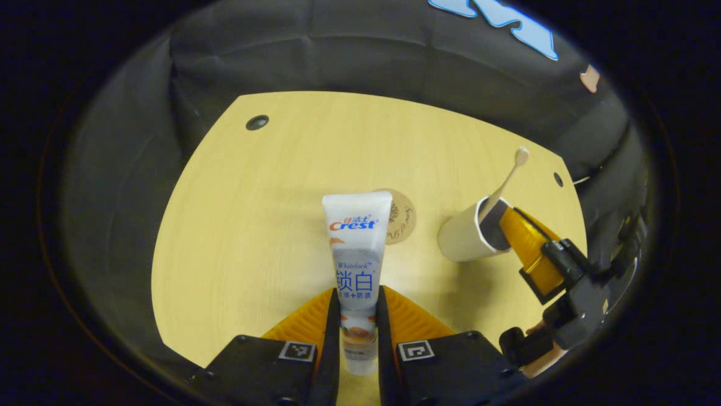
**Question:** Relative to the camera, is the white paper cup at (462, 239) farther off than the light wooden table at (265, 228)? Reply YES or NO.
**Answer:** NO.

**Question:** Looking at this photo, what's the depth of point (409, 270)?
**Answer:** About 28.6cm.

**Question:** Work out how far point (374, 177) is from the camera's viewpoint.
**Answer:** About 35.0cm.

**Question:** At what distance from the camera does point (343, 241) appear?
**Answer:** About 11.3cm.

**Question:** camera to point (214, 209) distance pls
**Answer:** About 29.4cm.

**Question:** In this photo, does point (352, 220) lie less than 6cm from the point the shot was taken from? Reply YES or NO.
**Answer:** NO.

